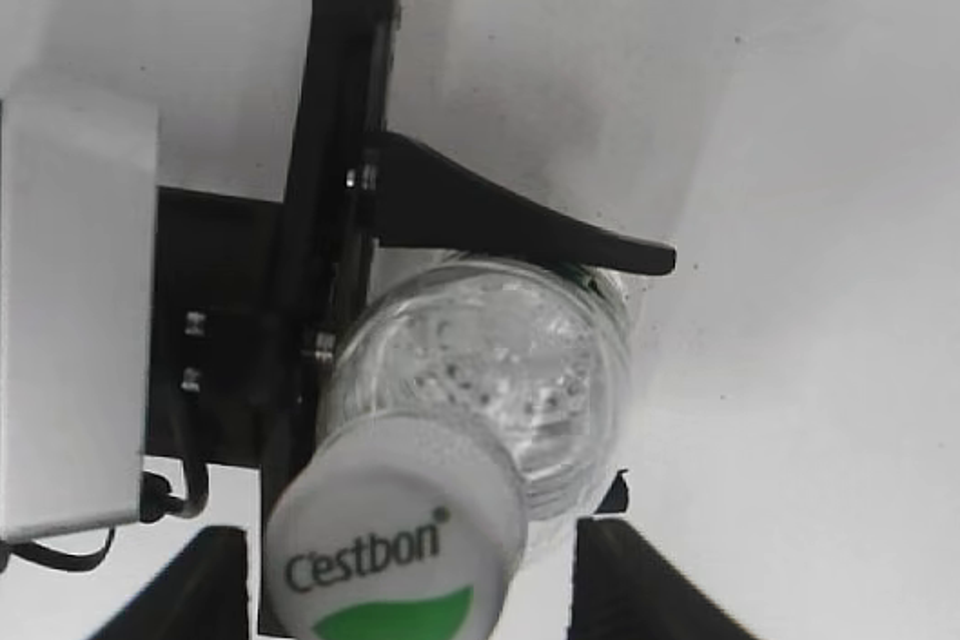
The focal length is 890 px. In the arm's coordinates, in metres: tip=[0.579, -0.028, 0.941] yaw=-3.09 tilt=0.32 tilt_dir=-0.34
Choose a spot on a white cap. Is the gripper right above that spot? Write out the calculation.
White cap: at (396, 543)
Going straight down, the gripper lands at: (411, 588)
Error right in the image ~ 0.001 m
Error up in the image ~ 0.012 m
Image right, in the arm's axes = (cos(yaw), sin(yaw)) = (cos(-3.09), sin(-3.09)) = (-0.999, -0.052)
Image up, in the arm's axes = (-sin(yaw), cos(yaw)) = (0.052, -0.999)
Move = error right * image right + error up * image up = 0.001 * (-0.999, -0.052) + 0.012 * (0.052, -0.999) = (0.000, -0.012) m
New position = tip + move = (0.579, -0.028) + (0.000, -0.012) = (0.579, -0.040) m
Length of the move = sqrt(0.000**2 + (-0.012)**2) = 0.012 m
Lined up (within 0.02 m)? 0.012 < 0.02, so yes
